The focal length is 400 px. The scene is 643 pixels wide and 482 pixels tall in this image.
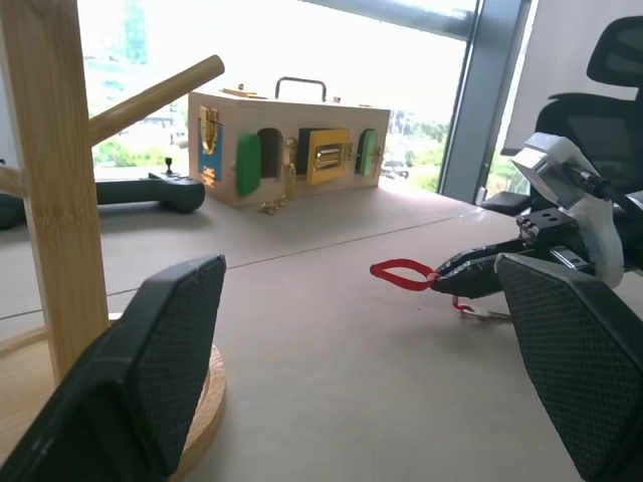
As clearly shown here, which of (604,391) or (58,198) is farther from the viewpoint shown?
(58,198)

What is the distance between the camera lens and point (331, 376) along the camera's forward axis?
0.733 feet

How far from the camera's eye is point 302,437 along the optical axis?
0.180m

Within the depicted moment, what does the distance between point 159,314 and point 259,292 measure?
0.780 ft

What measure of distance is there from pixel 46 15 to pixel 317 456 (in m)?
0.188

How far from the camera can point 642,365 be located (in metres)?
0.058

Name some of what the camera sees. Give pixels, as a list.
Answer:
- keychain [403, 272]

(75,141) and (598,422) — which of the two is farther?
(75,141)

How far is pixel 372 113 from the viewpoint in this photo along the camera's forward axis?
2.010 ft

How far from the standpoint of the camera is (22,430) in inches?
6.05

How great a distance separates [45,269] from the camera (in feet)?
0.468

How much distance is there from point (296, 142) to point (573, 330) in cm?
48.1

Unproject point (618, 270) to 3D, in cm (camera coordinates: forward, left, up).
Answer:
(26.0, -19.7, -1.9)

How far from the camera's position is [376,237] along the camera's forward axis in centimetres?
44.8

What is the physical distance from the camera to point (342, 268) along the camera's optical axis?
357mm

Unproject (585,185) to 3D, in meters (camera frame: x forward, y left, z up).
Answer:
(0.245, -0.165, 0.036)

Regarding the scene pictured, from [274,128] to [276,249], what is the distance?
7.32 inches

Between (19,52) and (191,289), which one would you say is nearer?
(191,289)
